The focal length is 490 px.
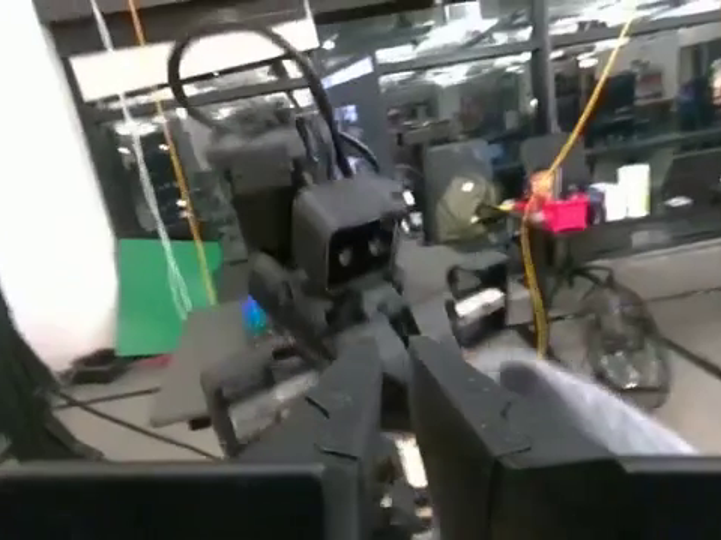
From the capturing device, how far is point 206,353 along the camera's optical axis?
3.686 ft

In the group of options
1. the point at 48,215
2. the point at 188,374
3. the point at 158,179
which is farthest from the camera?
the point at 158,179

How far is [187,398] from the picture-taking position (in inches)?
37.15

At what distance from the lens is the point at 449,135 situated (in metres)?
3.486

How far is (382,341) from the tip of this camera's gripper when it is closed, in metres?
0.112

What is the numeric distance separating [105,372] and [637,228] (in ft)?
9.293

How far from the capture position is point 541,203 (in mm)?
2373

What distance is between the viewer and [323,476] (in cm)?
3.4

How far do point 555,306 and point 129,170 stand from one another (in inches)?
118.93

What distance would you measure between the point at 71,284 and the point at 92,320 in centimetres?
26.6

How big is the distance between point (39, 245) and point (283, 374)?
321.1 centimetres

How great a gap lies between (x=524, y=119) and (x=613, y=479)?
3802mm

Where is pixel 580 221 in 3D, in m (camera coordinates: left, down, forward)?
(-0.981, -0.218, 2.173)

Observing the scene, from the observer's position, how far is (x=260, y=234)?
28.7 cm

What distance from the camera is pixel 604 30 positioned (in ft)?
10.988

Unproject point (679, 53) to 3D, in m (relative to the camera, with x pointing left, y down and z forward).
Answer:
(-2.229, -1.518, 3.387)

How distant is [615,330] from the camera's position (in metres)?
2.031

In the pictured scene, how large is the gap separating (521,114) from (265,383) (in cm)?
365.4

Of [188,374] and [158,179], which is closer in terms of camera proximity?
[188,374]

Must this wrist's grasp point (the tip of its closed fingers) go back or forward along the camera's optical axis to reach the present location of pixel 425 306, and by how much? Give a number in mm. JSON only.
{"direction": "forward", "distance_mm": 127}

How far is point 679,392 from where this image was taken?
7.224 ft

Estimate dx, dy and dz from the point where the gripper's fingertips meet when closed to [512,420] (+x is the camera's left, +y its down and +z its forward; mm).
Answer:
(-12, 2, -43)

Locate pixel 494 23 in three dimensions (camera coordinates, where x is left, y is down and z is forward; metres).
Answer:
(-0.918, -1.692, 3.312)

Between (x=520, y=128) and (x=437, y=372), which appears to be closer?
(x=437, y=372)

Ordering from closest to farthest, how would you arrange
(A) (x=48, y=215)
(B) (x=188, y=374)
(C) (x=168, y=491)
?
(C) (x=168, y=491), (B) (x=188, y=374), (A) (x=48, y=215)

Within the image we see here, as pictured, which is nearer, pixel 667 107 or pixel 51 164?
pixel 51 164

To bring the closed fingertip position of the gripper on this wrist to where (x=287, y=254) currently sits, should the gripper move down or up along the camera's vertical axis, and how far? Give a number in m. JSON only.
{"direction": "up", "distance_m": 0.028}
